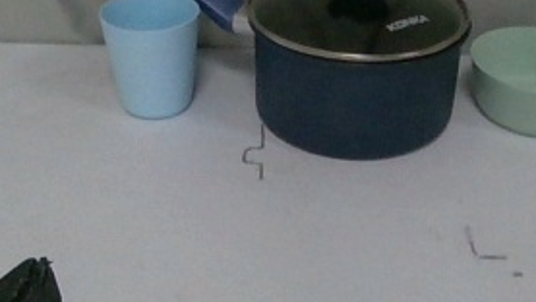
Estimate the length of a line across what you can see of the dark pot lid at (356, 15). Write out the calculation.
Physical size: about 16.5 cm
Opposite edges: (248, 10), (468, 21)
Apparent size = sqrt((468 - 248)^2 + (21 - 10)^2) = 220 px
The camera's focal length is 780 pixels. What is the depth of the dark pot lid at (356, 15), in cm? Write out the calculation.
Distance from the camera = focal length * physical size / apparent size = 780 * 16.5 / 220 = 58.5 cm
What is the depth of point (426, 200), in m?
0.546
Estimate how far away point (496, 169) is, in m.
0.578
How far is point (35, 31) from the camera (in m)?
0.725
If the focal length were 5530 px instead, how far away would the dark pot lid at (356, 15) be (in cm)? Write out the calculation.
Distance from the camera = focal length * physical size / apparent size = 5530 * 16.5 / 220 = 414.8 cm
